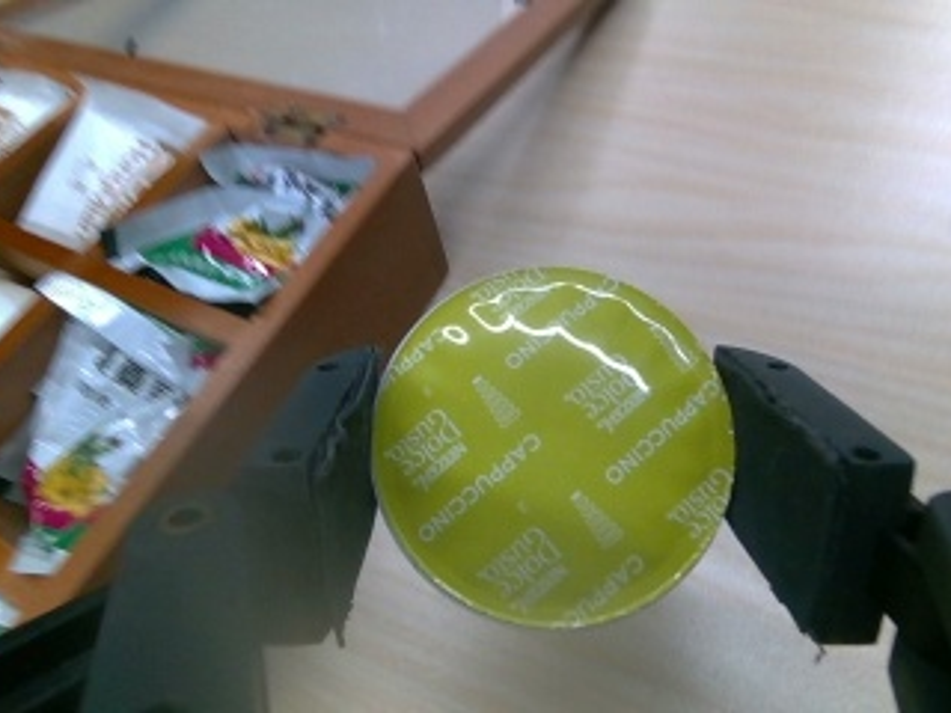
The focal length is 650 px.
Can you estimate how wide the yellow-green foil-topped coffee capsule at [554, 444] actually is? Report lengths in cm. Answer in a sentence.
To grasp the yellow-green foil-topped coffee capsule at [554, 444], the gripper must open about 4.6 centimetres.
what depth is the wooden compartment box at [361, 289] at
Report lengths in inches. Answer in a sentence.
The estimated depth of the wooden compartment box at [361, 289] from the camera is 6.8 inches.
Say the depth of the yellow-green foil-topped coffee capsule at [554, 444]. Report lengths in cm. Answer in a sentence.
Measured from the camera, the yellow-green foil-topped coffee capsule at [554, 444] is 8.1 centimetres away.
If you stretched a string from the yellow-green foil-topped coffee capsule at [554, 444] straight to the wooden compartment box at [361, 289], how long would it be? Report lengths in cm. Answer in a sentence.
The yellow-green foil-topped coffee capsule at [554, 444] and the wooden compartment box at [361, 289] sit about 10.6 centimetres from each other.
